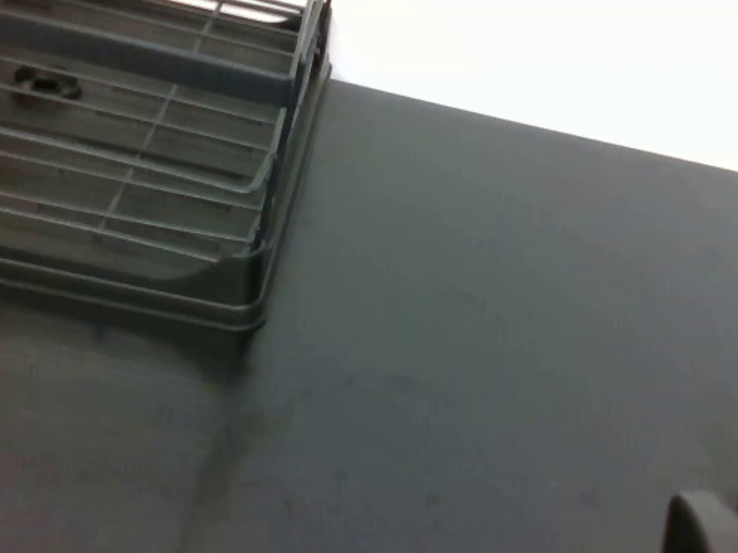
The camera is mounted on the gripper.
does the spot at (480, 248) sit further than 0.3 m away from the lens yes
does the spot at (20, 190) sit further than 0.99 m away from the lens no
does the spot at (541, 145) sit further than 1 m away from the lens no
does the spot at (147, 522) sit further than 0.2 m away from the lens yes
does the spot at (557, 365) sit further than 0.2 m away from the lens yes
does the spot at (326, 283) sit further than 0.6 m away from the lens no
